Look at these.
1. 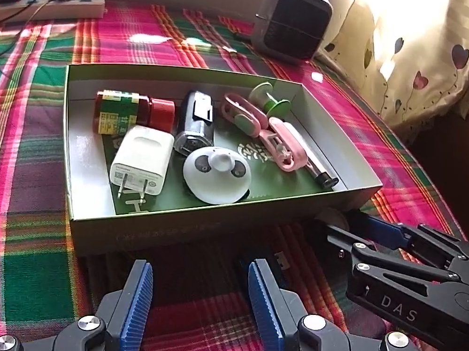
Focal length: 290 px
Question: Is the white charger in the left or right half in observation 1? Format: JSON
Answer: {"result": "left"}

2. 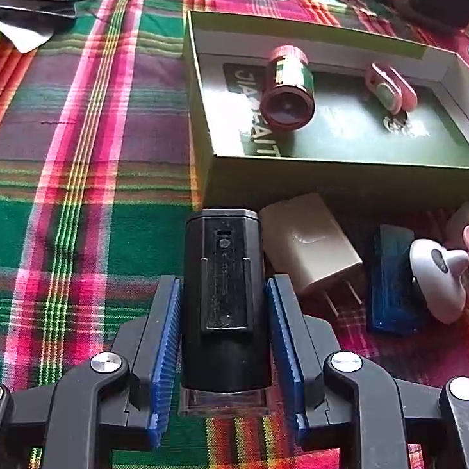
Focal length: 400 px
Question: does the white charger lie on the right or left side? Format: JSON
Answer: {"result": "right"}

